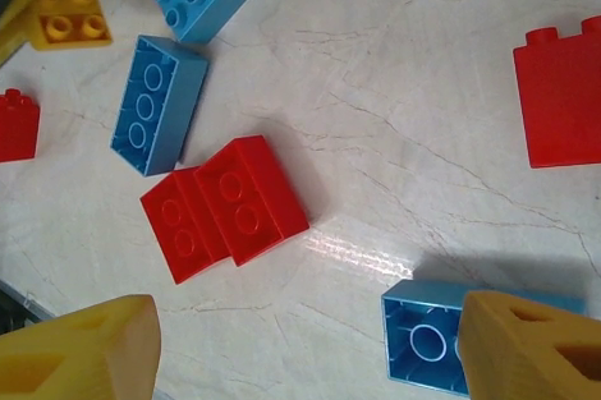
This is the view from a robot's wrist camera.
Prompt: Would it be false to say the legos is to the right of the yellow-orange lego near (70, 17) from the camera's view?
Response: no

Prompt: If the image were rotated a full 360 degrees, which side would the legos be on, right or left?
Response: right

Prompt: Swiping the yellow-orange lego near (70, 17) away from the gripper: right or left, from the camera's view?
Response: left

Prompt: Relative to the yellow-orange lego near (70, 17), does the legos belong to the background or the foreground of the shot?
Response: the foreground

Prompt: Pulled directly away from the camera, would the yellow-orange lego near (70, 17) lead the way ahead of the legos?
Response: yes

